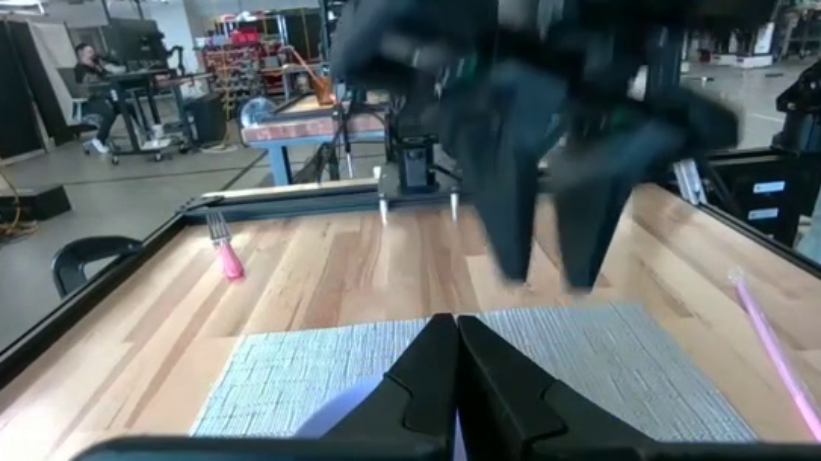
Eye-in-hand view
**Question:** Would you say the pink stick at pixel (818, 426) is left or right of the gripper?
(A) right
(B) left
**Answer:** A

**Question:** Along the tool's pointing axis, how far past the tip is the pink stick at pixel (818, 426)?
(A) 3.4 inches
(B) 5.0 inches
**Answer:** B

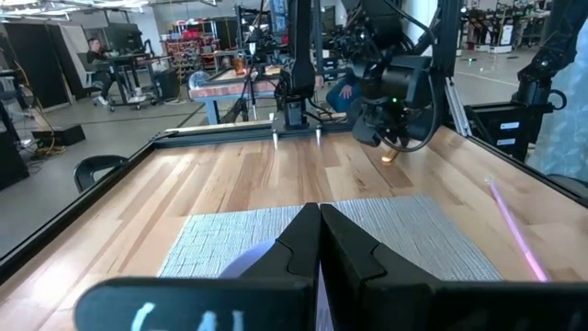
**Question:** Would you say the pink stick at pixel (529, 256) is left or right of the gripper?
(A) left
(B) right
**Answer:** B

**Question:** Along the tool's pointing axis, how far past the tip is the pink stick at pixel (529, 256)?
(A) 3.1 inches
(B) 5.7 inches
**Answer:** B

